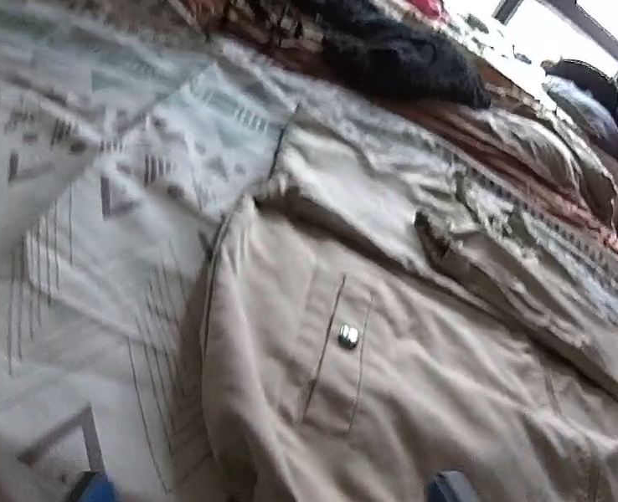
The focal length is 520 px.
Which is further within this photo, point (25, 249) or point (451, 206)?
point (451, 206)

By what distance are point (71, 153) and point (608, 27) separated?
292.9cm

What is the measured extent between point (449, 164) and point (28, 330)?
32.13 inches

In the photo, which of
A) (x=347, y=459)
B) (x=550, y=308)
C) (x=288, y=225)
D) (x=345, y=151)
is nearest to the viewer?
(x=347, y=459)

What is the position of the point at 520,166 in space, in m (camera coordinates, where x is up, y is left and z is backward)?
(0.210, -0.492, -1.128)

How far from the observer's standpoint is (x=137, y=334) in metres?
0.257

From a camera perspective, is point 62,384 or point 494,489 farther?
point 494,489

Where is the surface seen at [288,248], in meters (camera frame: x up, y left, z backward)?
(0.002, 0.016, -0.403)

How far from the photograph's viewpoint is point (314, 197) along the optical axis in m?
0.466

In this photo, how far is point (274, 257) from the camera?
1.238 ft

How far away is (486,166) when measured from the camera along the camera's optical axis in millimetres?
1048

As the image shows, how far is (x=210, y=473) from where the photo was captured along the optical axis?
0.210m

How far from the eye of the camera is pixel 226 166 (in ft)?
1.613

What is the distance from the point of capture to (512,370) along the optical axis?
44.1cm

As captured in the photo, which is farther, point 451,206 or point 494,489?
point 451,206

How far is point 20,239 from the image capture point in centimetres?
26.7

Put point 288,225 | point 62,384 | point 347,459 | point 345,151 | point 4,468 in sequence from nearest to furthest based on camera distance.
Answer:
point 4,468 < point 62,384 < point 347,459 < point 288,225 < point 345,151

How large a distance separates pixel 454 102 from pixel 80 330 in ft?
3.500

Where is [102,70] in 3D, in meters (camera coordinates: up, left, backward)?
(0.220, 0.233, -0.545)

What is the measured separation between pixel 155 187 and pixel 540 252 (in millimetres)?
644

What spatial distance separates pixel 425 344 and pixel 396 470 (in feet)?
0.484

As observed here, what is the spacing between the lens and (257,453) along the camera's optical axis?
0.647ft

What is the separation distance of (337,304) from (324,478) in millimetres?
150
